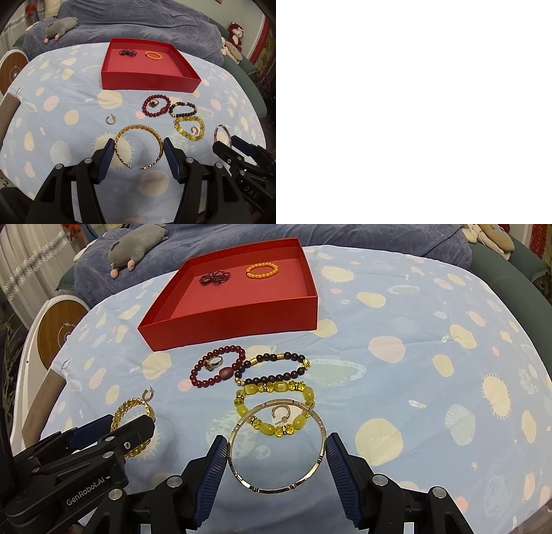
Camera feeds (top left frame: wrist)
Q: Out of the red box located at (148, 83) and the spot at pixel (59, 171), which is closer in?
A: the spot at pixel (59, 171)
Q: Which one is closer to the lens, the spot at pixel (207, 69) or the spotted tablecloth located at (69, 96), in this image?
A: the spotted tablecloth located at (69, 96)
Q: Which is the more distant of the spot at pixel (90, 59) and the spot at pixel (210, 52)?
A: the spot at pixel (210, 52)
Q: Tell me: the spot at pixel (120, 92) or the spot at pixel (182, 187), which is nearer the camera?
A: the spot at pixel (182, 187)
